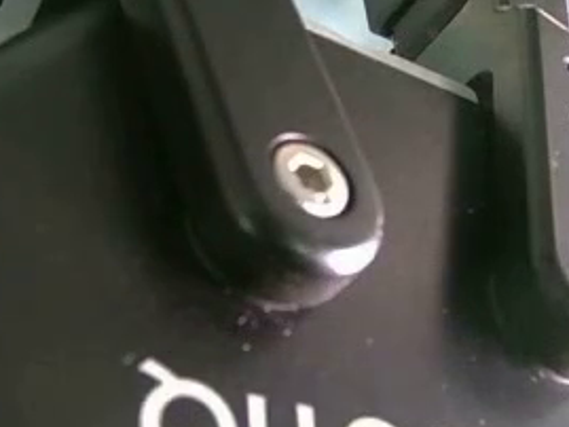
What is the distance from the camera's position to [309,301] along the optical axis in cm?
7.3

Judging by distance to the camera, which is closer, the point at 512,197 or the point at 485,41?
the point at 512,197

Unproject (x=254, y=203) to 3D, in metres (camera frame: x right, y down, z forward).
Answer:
(-0.002, -0.001, 0.068)

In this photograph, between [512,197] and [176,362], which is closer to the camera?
[176,362]

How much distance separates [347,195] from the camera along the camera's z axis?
0.075 meters

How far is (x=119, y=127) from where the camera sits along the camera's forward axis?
7.7cm

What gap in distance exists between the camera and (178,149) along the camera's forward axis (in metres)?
0.074

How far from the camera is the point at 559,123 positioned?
0.099 metres

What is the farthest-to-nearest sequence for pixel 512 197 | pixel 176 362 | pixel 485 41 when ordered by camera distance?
pixel 485 41
pixel 512 197
pixel 176 362

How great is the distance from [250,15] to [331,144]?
16 mm

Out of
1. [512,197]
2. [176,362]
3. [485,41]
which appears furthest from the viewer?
[485,41]

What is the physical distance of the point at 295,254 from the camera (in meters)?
0.068

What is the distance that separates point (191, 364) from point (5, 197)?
0.020 meters

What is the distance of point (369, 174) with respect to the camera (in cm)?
7.7

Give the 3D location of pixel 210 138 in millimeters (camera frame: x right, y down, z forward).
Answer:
(-6, -6, 71)

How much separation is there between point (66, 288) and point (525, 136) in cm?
5.6

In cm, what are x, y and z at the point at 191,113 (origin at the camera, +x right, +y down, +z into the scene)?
(-0.8, -0.9, 7.3)

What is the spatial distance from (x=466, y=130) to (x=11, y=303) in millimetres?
60

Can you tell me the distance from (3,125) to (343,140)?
0.030 meters

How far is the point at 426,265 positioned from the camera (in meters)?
0.085

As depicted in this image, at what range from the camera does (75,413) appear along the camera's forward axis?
6.0 cm
